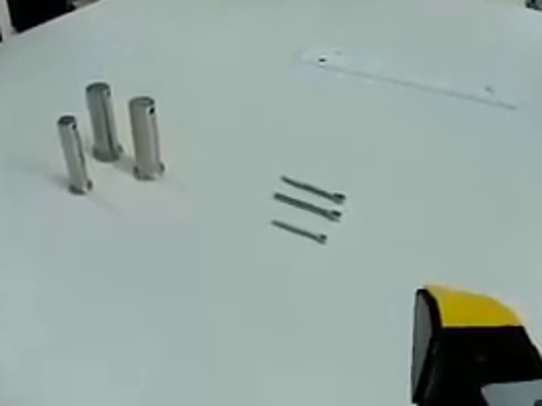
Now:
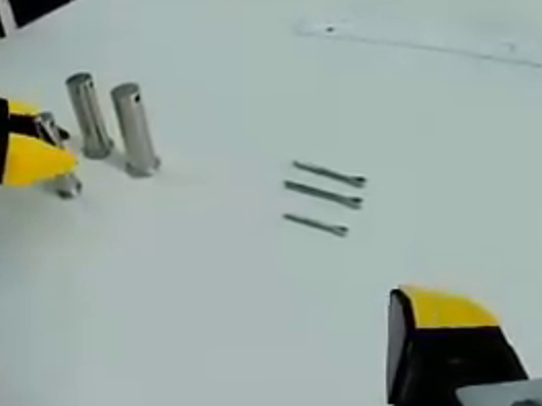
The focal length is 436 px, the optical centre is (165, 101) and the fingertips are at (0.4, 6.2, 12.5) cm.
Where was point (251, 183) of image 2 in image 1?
[243, 193]
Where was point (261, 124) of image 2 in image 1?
[256, 141]
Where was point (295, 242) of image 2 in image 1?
[280, 249]
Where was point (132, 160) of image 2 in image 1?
[139, 165]
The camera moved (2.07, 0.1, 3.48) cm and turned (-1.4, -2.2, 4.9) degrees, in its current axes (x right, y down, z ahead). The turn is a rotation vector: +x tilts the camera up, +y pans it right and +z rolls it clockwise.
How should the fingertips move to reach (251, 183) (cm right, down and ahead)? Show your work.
Match in image 1: (243, 193)
Lens distortion: too large to triangulate
Estimated depth ≈ 27.6 cm
Right of the camera ≈ 5.6 cm
Down from the camera ≈ 5.3 cm
From the fingertips = (right, down, depth) - fingertips = (5.6, 5.3, 27.6) - (0.4, 6.2, 12.5) = (5.2, -0.9, 15.1) cm
Would the fingertips close on that exact spot? no
